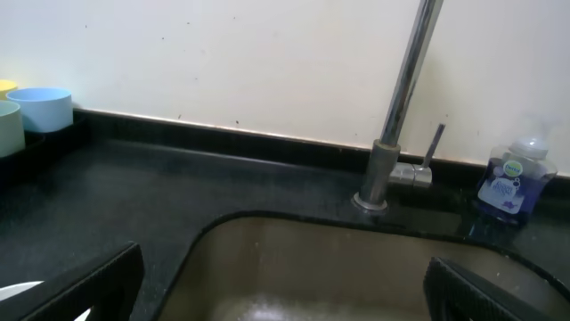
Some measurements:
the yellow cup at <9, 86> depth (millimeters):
428
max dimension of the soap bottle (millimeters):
106
